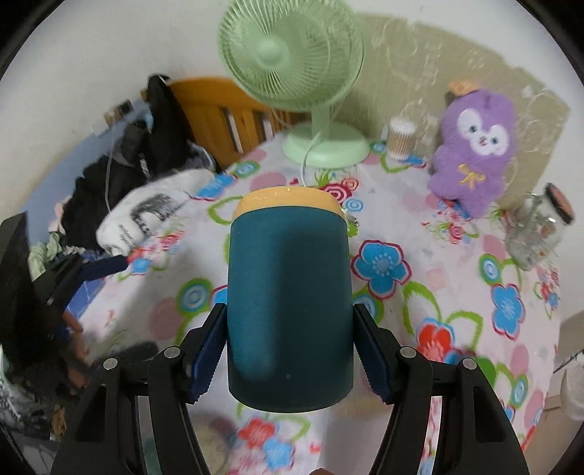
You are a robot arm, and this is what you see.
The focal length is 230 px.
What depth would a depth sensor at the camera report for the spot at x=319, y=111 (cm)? 34.7
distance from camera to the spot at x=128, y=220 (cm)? 44.9
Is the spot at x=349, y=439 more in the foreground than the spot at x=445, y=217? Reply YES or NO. YES
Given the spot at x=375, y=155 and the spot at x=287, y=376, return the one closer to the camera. spot at x=287, y=376
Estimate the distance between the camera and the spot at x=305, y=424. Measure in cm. 17.4
